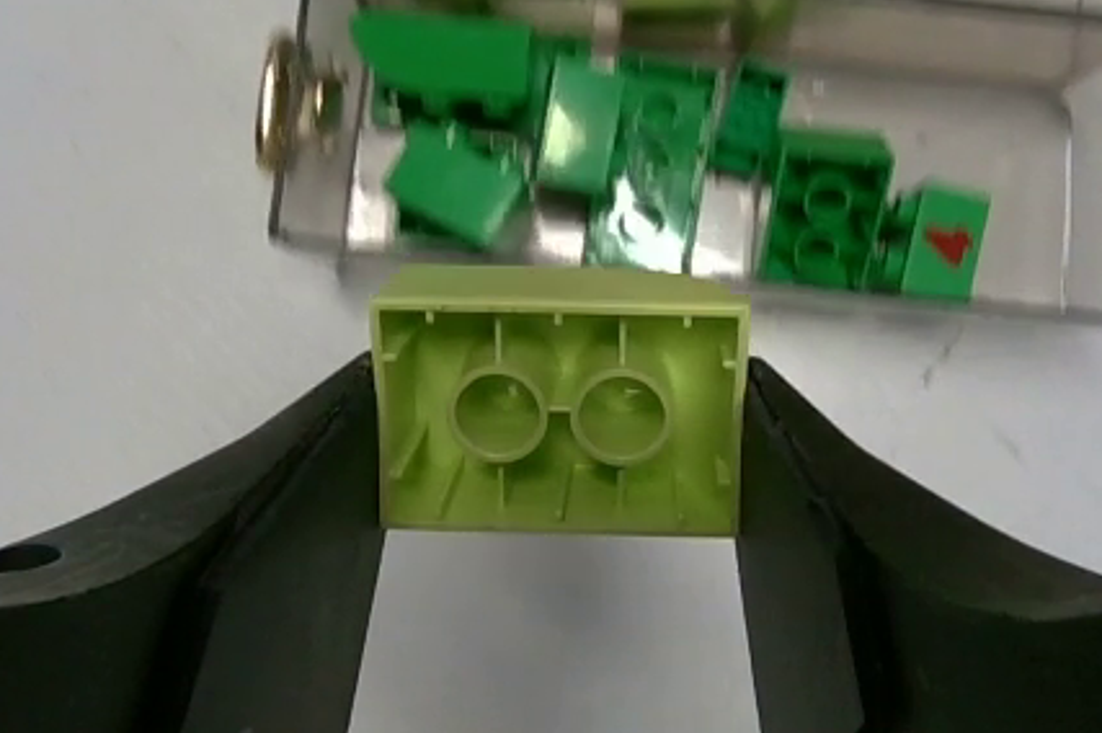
> From the camera's view, would pushing the dark green lego at column 832, row 176 on its right side make it slide toward the lime brick at column 551, row 401?
yes
> With 12 o'clock as straight ahead, which is closer to the direction of the dark green lego at column 832, row 176 for a viewer at the camera looking where it looks: 3 o'clock or 9 o'clock?
3 o'clock
> Which would a lidar pulse from the camera bounce back from sooner: the lime brick at column 551, row 401 or the dark green lego at column 832, row 176?
the lime brick
> Lowering the maximum range of a depth filter until one of the dark green lego at column 832, row 176 or the lime brick at column 551, row 401 is dropped, which goes first?
the dark green lego
